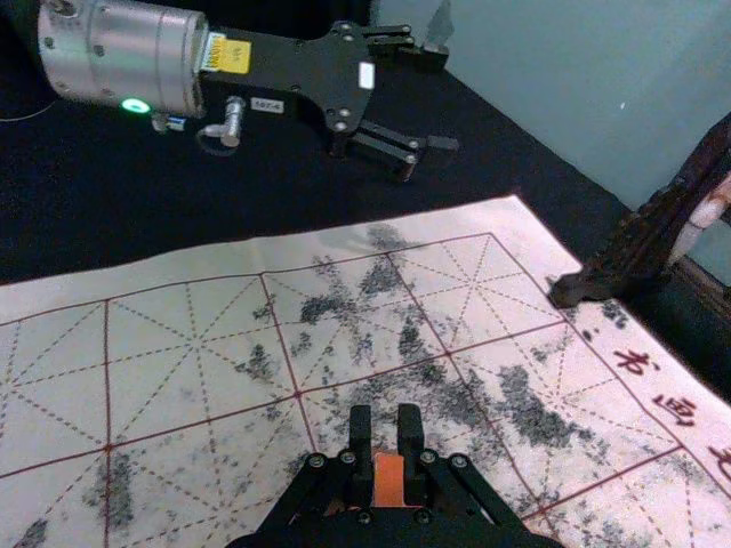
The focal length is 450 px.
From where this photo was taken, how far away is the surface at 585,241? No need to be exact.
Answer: 0.38 metres
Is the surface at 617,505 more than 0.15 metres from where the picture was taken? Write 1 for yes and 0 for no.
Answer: 1
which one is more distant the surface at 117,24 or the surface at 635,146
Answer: The surface at 635,146
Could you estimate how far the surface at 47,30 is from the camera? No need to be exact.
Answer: 0.22 metres
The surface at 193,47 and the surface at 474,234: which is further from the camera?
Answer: The surface at 474,234
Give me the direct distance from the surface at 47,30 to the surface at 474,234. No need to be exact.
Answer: 0.31 metres
